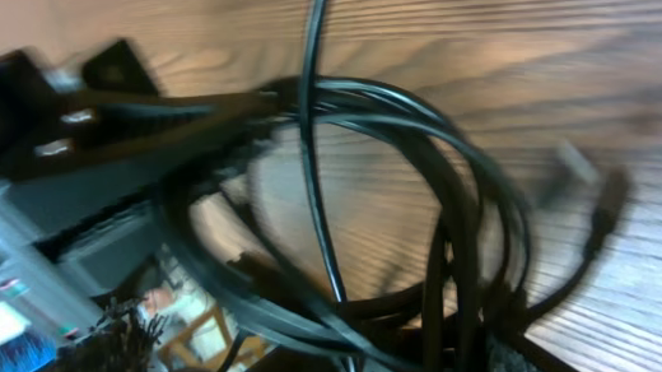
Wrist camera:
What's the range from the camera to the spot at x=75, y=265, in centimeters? About 12.3 centimeters
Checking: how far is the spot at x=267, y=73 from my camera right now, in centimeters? About 29.5 centimeters
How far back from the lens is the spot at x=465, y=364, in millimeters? About 90 millimeters
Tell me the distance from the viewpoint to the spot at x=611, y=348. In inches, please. About 7.4 inches
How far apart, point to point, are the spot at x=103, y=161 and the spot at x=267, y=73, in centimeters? About 19.8 centimeters
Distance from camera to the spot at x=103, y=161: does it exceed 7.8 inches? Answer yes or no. No
